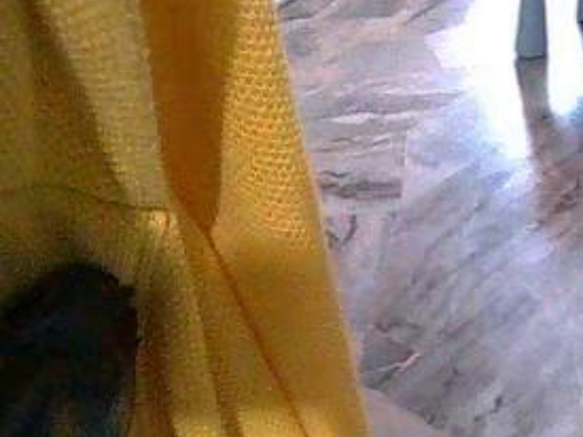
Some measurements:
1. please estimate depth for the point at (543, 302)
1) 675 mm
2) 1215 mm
2
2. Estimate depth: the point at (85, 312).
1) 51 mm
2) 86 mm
2
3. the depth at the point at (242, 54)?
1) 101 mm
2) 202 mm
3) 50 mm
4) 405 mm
1
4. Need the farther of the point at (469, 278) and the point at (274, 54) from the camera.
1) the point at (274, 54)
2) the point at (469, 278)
2
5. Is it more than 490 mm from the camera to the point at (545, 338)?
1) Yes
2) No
1
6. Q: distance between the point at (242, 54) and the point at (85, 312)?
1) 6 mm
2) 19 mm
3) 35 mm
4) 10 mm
3
